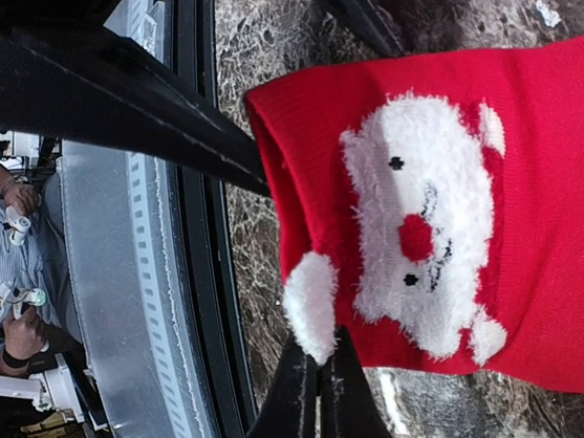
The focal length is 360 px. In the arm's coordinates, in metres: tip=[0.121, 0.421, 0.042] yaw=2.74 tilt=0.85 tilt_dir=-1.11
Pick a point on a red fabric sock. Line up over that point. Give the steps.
Red fabric sock: pixel (468, 196)
Where the gripper would land: (355, 323)
Gap right in the image ≈ 0.026 m
Gap up in the image ≈ 0.034 m
Image right, in the arm's axes = (cos(yaw), sin(yaw)) = (cos(2.74), sin(2.74)) = (-0.920, 0.391)
Image up, in the arm's axes = (-sin(yaw), cos(yaw)) = (-0.391, -0.920)
Move = gap right × image right + gap up × image up = 0.026 × (-0.920, 0.391) + 0.034 × (-0.391, -0.920) = (-0.037, -0.021) m
Goal = tip + move = (0.121, 0.421) + (-0.037, -0.021) = (0.084, 0.400) m
Distance to move = √((-0.037)² + (-0.021)²) = 0.043 m
Lined up to begin with (within 0.02 m)? 0.043 ≥ 0.02, so no
